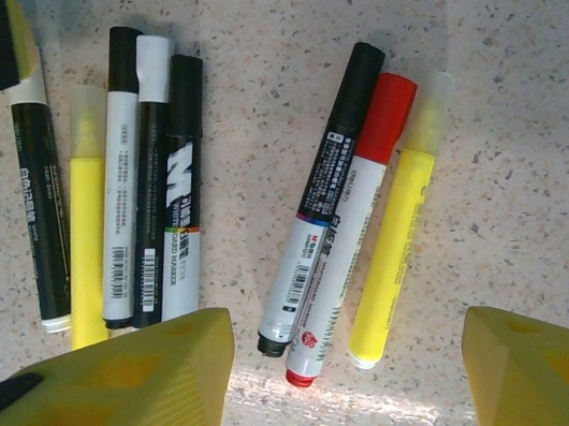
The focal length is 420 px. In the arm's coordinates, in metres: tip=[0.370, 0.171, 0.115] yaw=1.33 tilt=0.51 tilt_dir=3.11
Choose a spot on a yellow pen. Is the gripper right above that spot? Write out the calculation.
Yellow pen: at (393, 254)
Where the gripper would land: (370, 260)
Offset right in the picture ≈ 0.009 m
Offset up in the picture ≈ 0.003 m
Picture right, in the arm's axes = (cos(yaw), sin(yaw)) = (cos(1.33), sin(1.33)) = (0.238, 0.971)
Picture up, in the arm's axes = (-sin(yaw), cos(yaw)) = (-0.971, 0.238)
Move = offset right * picture right + offset up * picture up = 0.009 * (0.238, 0.971) + 0.003 * (-0.971, 0.238) = (-0.001, 0.009) m
Target = tip + move = (0.370, 0.171) + (-0.001, 0.009) = (0.369, 0.180) m
Length of the move = sqrt((-0.001)^2 + 0.009^2) = 0.009 m
Lined up (within 0.02 m)? 0.009 < 0.02, so yes
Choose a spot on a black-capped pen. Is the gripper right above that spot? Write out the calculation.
Black-capped pen: at (323, 202)
Where the gripper would land: (370, 260)
Offset right in the picture ≈ -0.021 m
Offset up in the picture ≈ 0.026 m
Picture right, in the arm's axes = (cos(yaw), sin(yaw)) = (cos(1.33), sin(1.33)) = (0.238, 0.971)
Picture up, in the arm's axes = (-sin(yaw), cos(yaw)) = (-0.971, 0.238)
Move = offset right * picture right + offset up * picture up = -0.021 * (0.238, 0.971) + 0.026 * (-0.971, 0.238) = (-0.030, -0.014) m
Target = tip + move = (0.370, 0.171) + (-0.030, -0.014) = (0.340, 0.157) m
Length of the move = sqrt((-0.030)^2 + (-0.014)^2) = 0.033 m
Lined up (within 0.02 m)? 0.033 >= 0.02, so no
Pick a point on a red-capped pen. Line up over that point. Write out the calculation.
Red-capped pen: at (348, 233)
Where the gripper would land: (370, 260)
Offset right in the picture ≈ -0.010 m
Offset up in the picture ≈ 0.012 m
Picture right, in the arm's axes = (cos(yaw), sin(yaw)) = (cos(1.33), sin(1.33)) = (0.238, 0.971)
Picture up, in the arm's axes = (-sin(yaw), cos(yaw)) = (-0.971, 0.238)
Move = offset right * picture right + offset up * picture up = -0.010 * (0.238, 0.971) + 0.012 * (-0.971, 0.238) = (-0.014, -0.007) m
Target = tip + move = (0.370, 0.171) + (-0.014, -0.007) = (0.356, 0.164) m
Length of the move = sqrt((-0.014)^2 + (-0.007)^2) = 0.016 m
Lined up to begin with (within 0.02 m)? 0.016 < 0.02, so yes
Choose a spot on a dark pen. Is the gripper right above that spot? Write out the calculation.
Dark pen: at (38, 202)
Where the gripper would land: (370, 260)
Offset right in the picture ≈ -0.162 m
Offset up in the picture ≈ 0.026 m
Picture right, in the arm's axes = (cos(yaw), sin(yaw)) = (cos(1.33), sin(1.33)) = (0.238, 0.971)
Picture up, in the arm's axes = (-sin(yaw), cos(yaw)) = (-0.971, 0.238)
Move = offset right * picture right + offset up * picture up = -0.162 * (0.238, 0.971) + 0.026 * (-0.971, 0.238) = (-0.064, -0.151) m
Target = tip + move = (0.370, 0.171) + (-0.064, -0.151) = (0.306, 0.020) m
Length of the move = sqrt((-0.064)^2 + (-0.151)^2) = 0.164 m
Lined up (within 0.02 m)? 0.164 >= 0.02, so no
